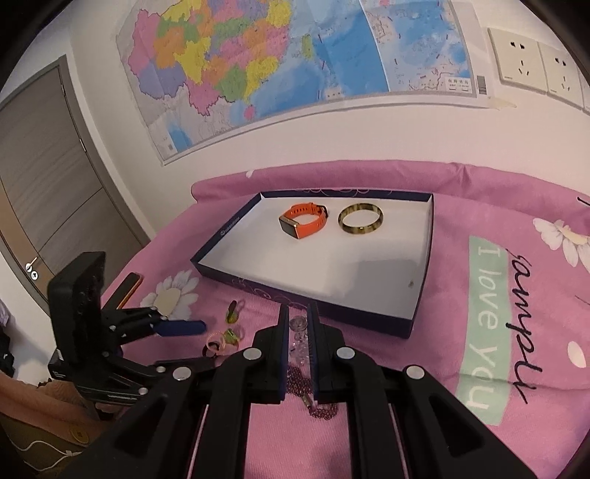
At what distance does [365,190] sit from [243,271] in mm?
203

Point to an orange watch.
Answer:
(302, 220)

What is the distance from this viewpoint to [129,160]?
0.840 meters

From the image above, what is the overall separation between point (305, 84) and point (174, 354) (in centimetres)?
44.3

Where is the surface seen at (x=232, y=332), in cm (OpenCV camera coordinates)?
(-6.5, 7.9, 21.3)

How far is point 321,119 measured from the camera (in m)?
0.338

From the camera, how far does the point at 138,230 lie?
1249 mm

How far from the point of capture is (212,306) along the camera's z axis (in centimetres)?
26.7

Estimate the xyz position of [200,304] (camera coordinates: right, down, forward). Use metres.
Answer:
(-0.127, 0.066, 0.277)

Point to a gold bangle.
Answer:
(360, 220)

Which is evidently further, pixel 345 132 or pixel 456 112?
pixel 345 132

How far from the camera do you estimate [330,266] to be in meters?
0.254

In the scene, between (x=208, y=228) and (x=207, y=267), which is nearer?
(x=207, y=267)

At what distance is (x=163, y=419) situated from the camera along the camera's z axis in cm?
4.2

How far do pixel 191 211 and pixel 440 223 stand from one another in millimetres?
570

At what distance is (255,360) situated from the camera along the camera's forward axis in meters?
0.073

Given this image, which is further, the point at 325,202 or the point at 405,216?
the point at 325,202

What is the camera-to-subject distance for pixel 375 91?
258mm

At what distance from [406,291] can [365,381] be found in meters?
0.159
